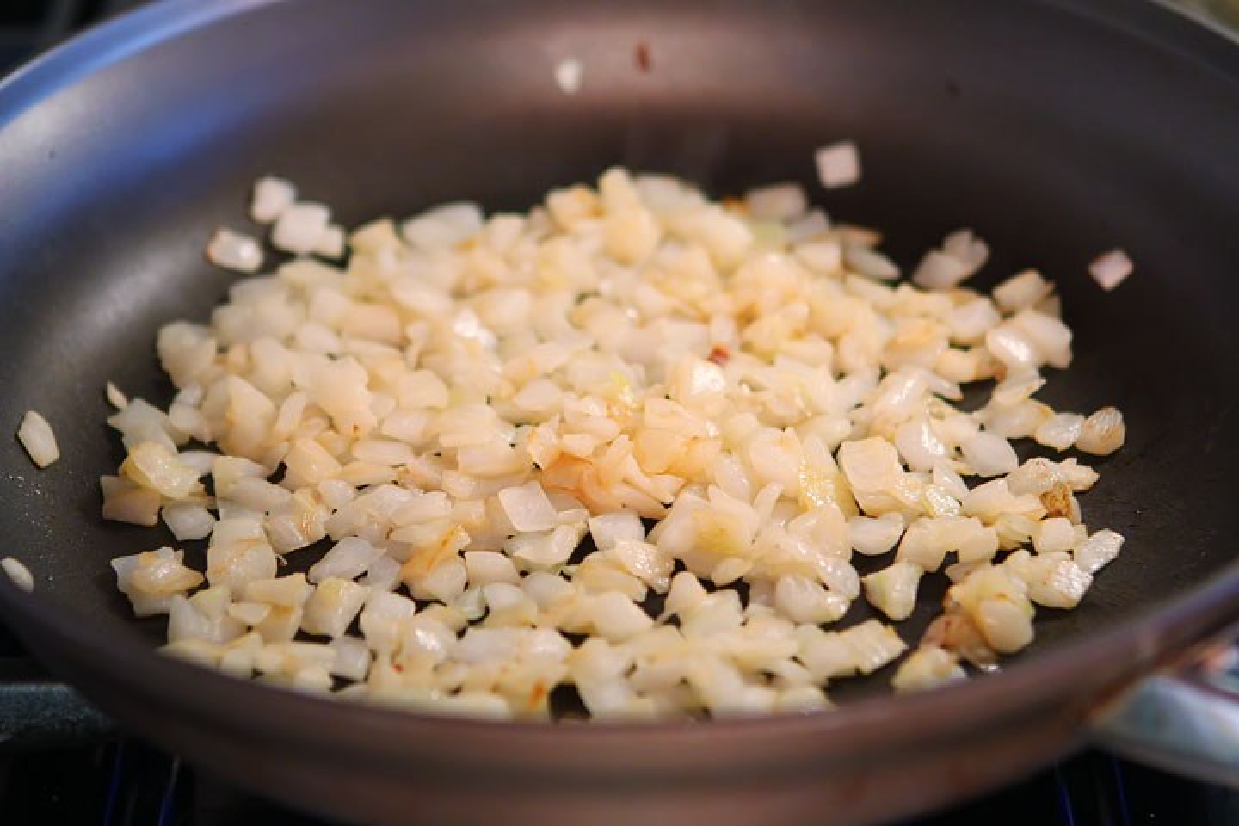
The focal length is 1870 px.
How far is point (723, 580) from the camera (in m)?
0.327
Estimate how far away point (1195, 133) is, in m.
0.366
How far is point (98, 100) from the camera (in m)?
0.377
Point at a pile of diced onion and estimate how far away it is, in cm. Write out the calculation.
Location: (604, 458)
Edges: (109, 479), (1121, 437)
Size in pixels = √((1121 - 109)² + (479 - 437)²) = 1013 px
Actual size ≈ 18.5 cm
Distance from the camera = focal length × actual size / size in pixels = 1870 × 18.5 / 1013 = 34.2 cm
